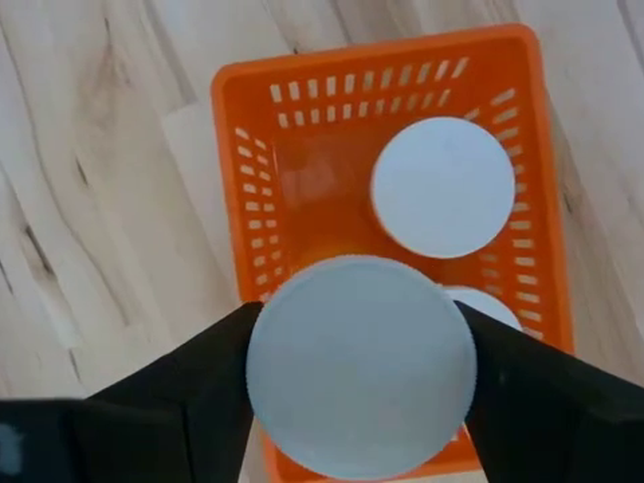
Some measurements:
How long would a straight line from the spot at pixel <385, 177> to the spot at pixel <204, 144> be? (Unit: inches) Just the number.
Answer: 4
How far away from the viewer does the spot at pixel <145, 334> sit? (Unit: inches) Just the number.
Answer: 8
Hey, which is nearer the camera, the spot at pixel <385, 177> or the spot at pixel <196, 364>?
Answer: spot at pixel <196, 364>
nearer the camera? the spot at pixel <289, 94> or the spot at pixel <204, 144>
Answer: spot at pixel <289, 94>
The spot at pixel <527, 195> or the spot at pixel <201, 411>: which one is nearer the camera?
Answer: spot at pixel <201, 411>
